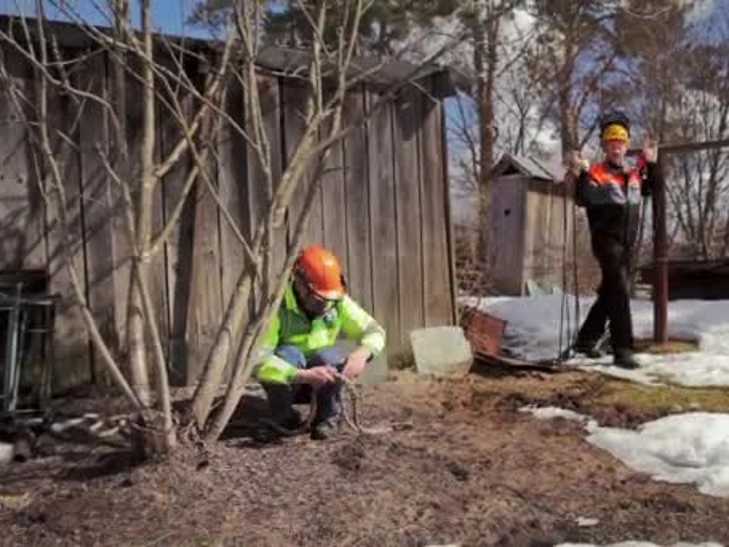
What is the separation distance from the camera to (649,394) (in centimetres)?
436

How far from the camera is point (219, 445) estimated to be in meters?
3.27

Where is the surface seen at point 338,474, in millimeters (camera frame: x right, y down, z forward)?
(-110, 847, 2972)

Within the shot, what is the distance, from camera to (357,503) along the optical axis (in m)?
2.67

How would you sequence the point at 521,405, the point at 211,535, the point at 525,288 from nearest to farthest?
1. the point at 211,535
2. the point at 521,405
3. the point at 525,288

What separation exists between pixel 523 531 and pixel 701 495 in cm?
82

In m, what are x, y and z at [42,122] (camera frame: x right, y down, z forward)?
(-1.37, -0.65, 3.07)

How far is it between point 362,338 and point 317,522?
132 cm

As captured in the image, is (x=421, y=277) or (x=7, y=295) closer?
(x=7, y=295)

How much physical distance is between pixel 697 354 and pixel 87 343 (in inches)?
172

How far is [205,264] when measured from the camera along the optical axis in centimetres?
466

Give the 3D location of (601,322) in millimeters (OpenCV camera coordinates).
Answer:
(1902, 391, 5536)

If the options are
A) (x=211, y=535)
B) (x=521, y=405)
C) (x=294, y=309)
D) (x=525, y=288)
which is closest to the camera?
(x=211, y=535)

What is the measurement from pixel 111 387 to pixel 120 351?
1.84ft

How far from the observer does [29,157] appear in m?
4.30

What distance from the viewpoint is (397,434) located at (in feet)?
11.7

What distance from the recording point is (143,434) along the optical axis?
295 cm

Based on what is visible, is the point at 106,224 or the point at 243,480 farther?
the point at 106,224

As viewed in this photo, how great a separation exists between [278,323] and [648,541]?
6.56 feet

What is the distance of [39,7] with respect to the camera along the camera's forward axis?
3.10 m

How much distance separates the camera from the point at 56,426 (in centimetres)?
368

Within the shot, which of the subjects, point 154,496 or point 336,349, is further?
point 336,349

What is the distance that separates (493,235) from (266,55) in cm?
877
